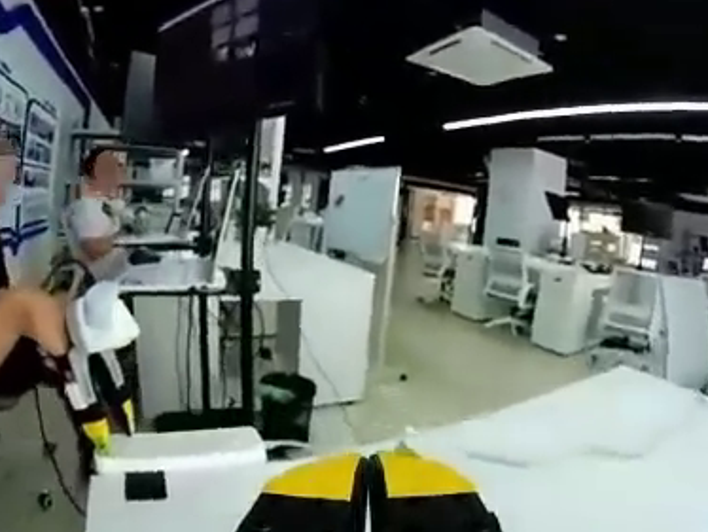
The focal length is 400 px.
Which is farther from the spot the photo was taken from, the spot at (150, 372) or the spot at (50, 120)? It would be the spot at (50, 120).
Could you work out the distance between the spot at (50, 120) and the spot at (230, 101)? My estimate is 3.47 m.
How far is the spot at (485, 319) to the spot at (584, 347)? Straight line: 1.13 m.
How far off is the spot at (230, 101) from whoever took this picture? Somewhere near 0.82 m.
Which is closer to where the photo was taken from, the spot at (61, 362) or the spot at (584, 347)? The spot at (61, 362) is nearer the lens.
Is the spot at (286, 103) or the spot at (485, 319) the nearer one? The spot at (286, 103) is nearer the lens.
